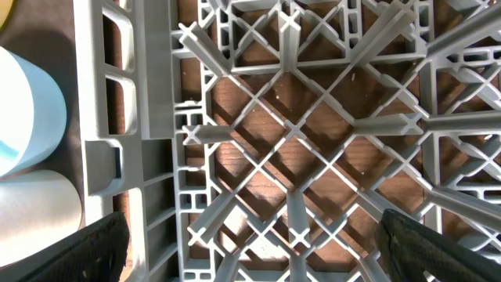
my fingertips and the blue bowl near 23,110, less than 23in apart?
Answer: Yes
